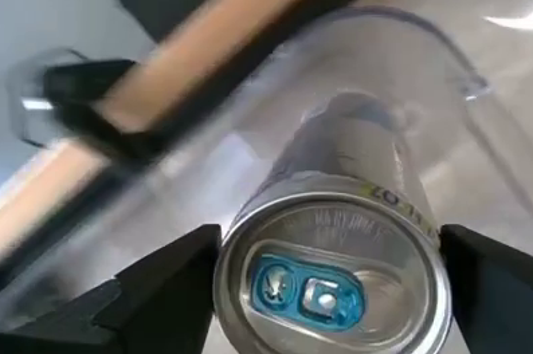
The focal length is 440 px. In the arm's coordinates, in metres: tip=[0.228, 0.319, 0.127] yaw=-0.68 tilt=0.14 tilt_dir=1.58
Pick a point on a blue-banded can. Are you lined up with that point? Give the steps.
Blue-banded can: pixel (334, 301)
Where the gripper would land: (337, 246)
Gap right in the image: about 0.000 m
Gap up in the image: about -0.002 m
Image right, in the arm's axes = (cos(yaw), sin(yaw)) = (cos(-0.68), sin(-0.68)) = (0.778, -0.629)
Image up, in the arm's axes = (-sin(yaw), cos(yaw)) = (0.629, 0.778)
Move = gap right * image right + gap up * image up = 0.000 * (0.778, -0.629) + (-0.002) * (0.629, 0.778) = (-0.001, -0.002) m
Target = tip + move = (0.228, 0.319) + (-0.001, -0.002) = (0.227, 0.317) m
Length of the move = sqrt((-0.001)^2 + (-0.002)^2) = 0.002 m
Lined up (within 0.02 m)? 0.002 < 0.02, so yes
